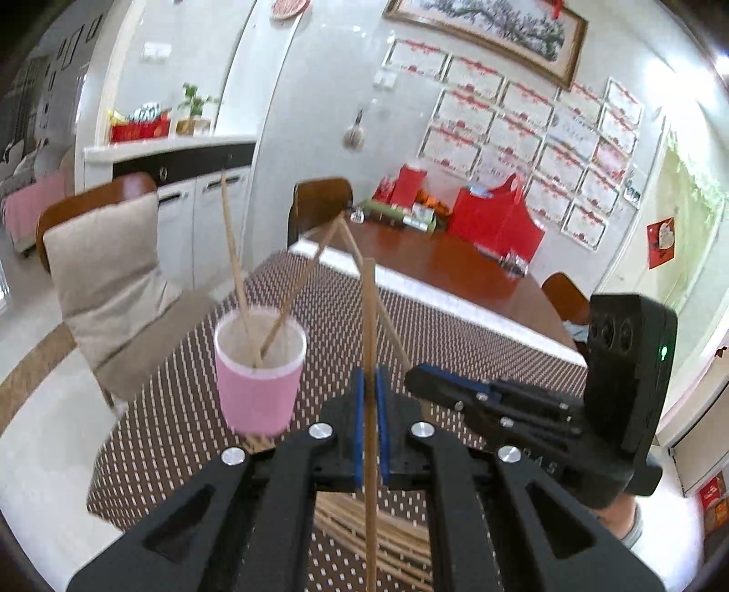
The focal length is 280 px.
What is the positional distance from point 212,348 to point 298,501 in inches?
12.78

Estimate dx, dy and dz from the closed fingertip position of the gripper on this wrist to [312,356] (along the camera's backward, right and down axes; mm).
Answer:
(-241, -72, 34)

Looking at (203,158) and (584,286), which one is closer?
(203,158)

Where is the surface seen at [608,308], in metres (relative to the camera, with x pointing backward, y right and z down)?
(-0.129, 0.154, 0.002)

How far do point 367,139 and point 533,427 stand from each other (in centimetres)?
137.4

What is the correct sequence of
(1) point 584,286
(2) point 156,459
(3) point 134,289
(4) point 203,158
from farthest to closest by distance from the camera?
(1) point 584,286
(4) point 203,158
(3) point 134,289
(2) point 156,459

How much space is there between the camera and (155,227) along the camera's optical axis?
66.0 cm

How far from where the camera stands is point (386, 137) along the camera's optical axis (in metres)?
1.157

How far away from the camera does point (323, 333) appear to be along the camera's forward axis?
16.29 inches

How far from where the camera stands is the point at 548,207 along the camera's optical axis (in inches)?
44.54

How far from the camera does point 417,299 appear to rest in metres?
0.580

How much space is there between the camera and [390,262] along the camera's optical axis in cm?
69.9

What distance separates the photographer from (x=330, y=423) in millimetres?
84

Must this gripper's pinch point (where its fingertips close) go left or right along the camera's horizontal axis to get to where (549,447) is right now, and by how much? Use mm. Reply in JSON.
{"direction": "right", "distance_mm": 88}

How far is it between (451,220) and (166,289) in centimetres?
114.5

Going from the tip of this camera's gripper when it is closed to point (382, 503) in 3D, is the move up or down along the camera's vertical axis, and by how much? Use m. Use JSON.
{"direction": "down", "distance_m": 0.167}

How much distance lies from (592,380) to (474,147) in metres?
1.285

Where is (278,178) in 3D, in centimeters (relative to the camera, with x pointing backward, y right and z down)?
(-136.8, -48.1, -69.6)

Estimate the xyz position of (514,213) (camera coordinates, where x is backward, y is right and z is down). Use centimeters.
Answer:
(-101.5, 62.2, -38.5)

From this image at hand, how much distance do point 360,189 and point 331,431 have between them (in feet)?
4.544

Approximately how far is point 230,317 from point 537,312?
867mm

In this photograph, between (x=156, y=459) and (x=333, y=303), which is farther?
(x=333, y=303)

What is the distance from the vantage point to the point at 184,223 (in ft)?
3.335

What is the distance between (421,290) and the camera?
0.620 meters

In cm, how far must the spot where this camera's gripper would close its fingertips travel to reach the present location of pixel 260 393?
12.0

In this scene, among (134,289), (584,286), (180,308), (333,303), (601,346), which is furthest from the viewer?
(584,286)

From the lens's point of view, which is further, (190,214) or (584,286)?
(584,286)
